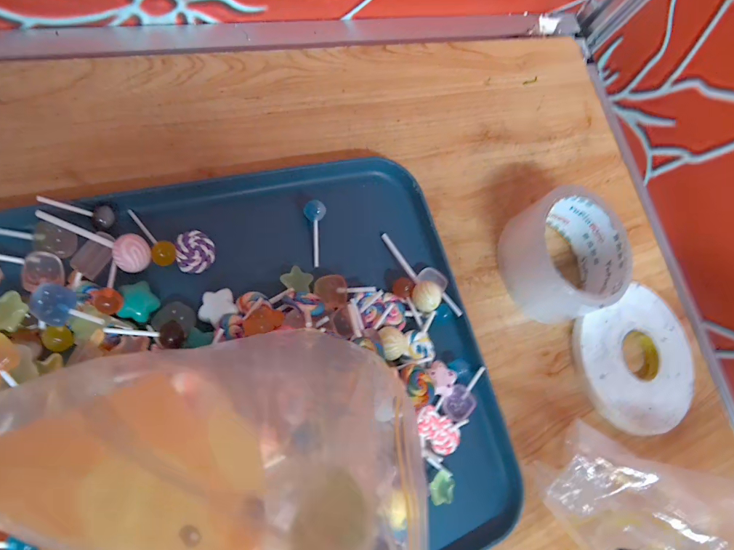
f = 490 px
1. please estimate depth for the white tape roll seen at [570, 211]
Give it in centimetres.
40.0 cm or so.
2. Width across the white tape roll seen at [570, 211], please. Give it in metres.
Just about 0.103 m.
